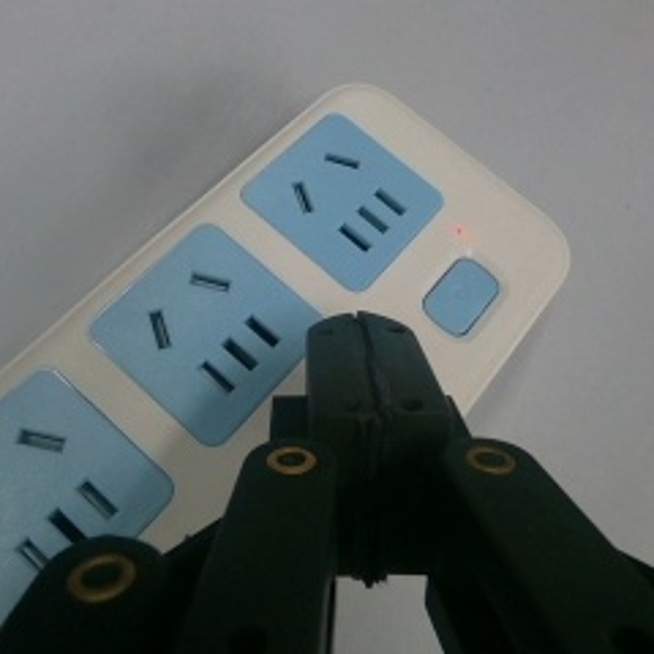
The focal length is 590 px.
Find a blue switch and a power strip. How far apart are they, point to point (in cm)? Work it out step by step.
Blue switch: pixel (459, 301), depth: about 12.4 cm
Power strip: pixel (358, 222), depth: about 12.7 cm
Gap across the image: about 2.7 cm
Depth gap = 12.7 - 12.4 = 0.3 cm
Straight-line distance = sqrt(gap across the image^2 + depth gap^2) = sqrt(2.7^2 + 0.3^2) = 2.7 cm
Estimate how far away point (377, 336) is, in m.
0.091
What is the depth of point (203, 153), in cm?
16.2
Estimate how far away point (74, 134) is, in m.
0.159
